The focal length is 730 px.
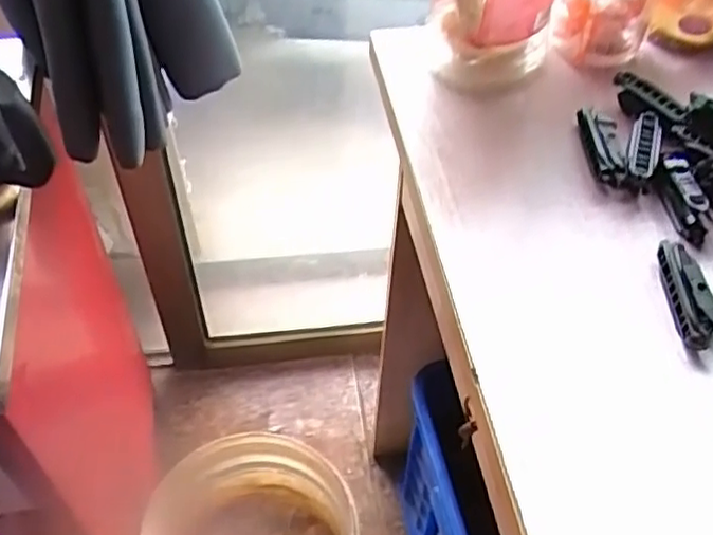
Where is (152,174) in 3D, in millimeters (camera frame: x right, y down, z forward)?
(-298, -135, 1068)

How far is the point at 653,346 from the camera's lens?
44.3cm

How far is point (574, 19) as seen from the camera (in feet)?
1.924

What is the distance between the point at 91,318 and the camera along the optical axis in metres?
1.332

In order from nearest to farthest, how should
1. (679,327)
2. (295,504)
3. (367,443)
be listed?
(679,327), (295,504), (367,443)

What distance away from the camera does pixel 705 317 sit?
0.441m

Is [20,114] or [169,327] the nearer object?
[20,114]

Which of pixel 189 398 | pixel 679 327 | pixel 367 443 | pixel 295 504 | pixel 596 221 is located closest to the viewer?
pixel 679 327

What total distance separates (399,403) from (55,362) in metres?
0.734

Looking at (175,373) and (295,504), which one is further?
(175,373)

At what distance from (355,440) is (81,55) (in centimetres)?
77.1

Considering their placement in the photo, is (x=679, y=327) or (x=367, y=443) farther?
(x=367, y=443)

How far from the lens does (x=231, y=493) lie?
1.074 metres

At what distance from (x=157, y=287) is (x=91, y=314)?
158mm

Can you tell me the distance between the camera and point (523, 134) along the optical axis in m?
0.564

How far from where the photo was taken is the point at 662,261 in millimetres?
469

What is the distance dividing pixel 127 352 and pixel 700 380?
44.53 inches

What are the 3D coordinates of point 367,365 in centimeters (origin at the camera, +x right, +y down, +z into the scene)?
(2.0, 17.5, 130.9)

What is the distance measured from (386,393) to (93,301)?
1.972 feet

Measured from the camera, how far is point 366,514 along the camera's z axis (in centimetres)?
115.5

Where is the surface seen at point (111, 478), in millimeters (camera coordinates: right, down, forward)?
(-496, 427, 1480)

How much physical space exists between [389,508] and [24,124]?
2.715 ft

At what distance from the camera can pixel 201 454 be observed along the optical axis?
3.333 feet
